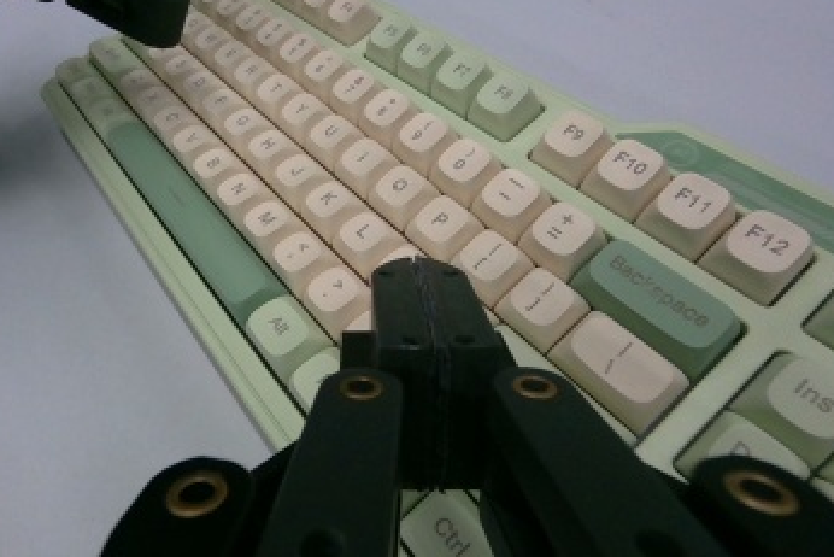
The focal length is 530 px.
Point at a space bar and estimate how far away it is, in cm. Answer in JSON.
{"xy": [235, 273], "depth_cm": 16.4}
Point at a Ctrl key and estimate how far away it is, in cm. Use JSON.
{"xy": [442, 526], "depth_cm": 11.4}
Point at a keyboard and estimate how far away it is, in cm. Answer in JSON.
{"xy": [314, 145], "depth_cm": 18.7}
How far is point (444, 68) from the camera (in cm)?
18.2
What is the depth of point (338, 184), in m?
0.173
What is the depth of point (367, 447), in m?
0.058
